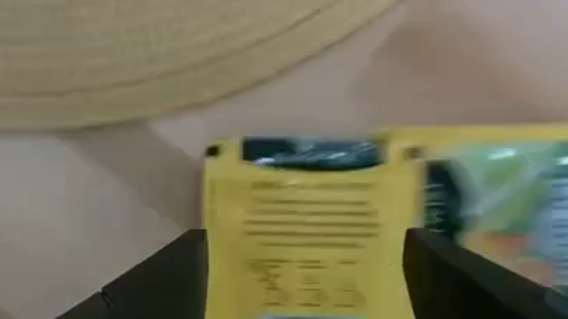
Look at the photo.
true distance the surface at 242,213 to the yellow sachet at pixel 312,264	26 mm.
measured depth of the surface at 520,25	152 mm.
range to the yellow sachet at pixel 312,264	143 mm.
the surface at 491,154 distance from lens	148 mm.
